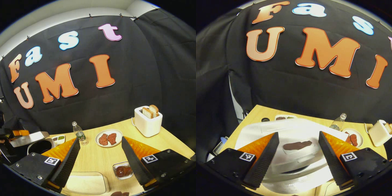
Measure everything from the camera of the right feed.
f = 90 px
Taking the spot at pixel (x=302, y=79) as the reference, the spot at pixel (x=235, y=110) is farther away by 41.7 cm.
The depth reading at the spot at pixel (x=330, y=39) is 34.7 cm.
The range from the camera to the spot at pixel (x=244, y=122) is 48.0 cm.
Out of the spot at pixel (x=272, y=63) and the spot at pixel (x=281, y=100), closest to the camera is the spot at pixel (x=272, y=63).
